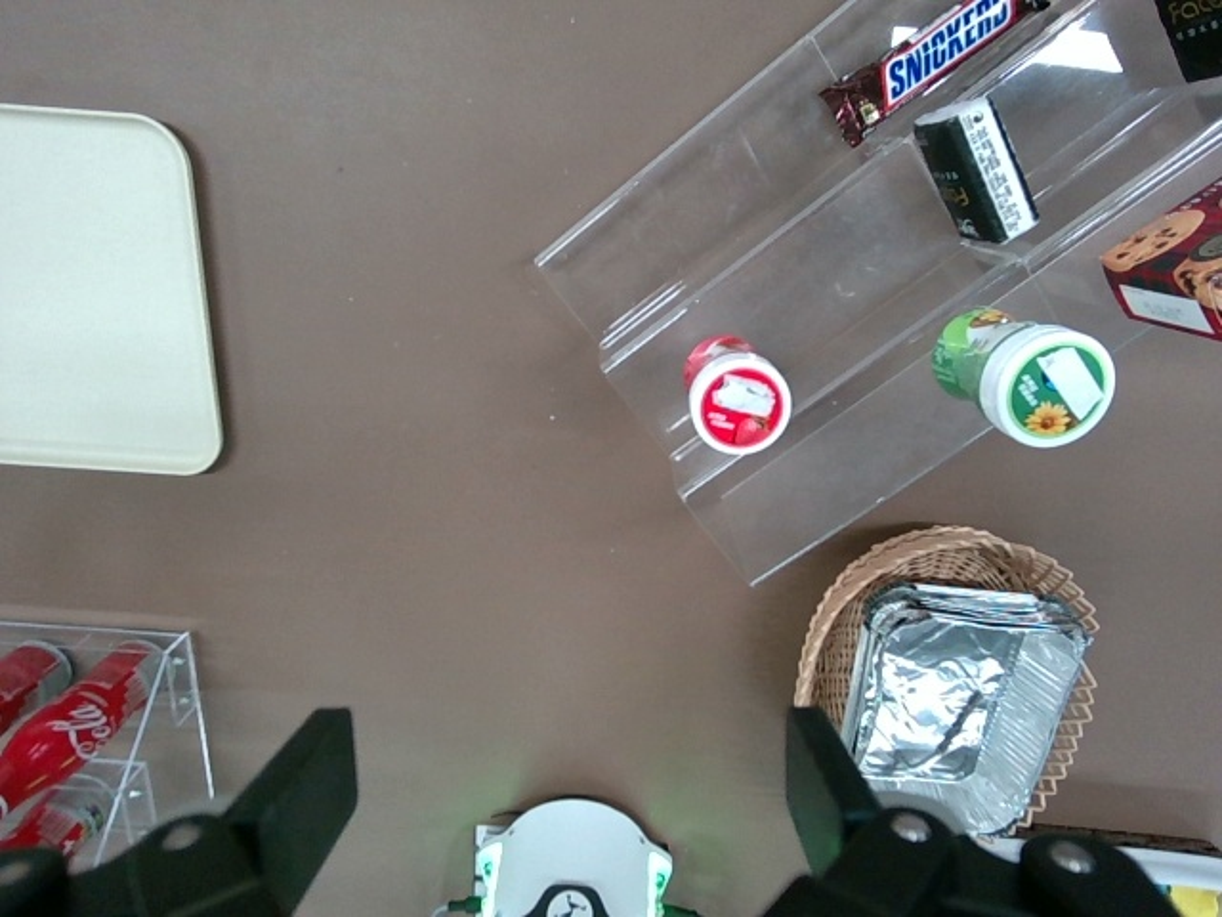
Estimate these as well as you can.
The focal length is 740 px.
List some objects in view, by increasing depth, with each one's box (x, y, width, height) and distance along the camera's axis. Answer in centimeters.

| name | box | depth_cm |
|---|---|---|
| red cookie box | [1102, 180, 120, 160] | 34.4 |
| clear acrylic display stand | [537, 0, 685, 583] | 46.0 |
| Snickers chocolate bar | [819, 0, 229, 147] | 46.4 |
| red bottle | [0, 640, 162, 178] | 53.2 |
| white tray | [0, 105, 221, 369] | 56.2 |
| red bottle | [0, 776, 115, 82] | 58.3 |
| wicker basket | [794, 527, 304, 300] | 59.7 |
| foil-wrapped tray | [844, 585, 246, 250] | 60.0 |
| red bottle | [0, 642, 73, 92] | 60.9 |
| clear acrylic display stand | [0, 621, 214, 248] | 68.9 |

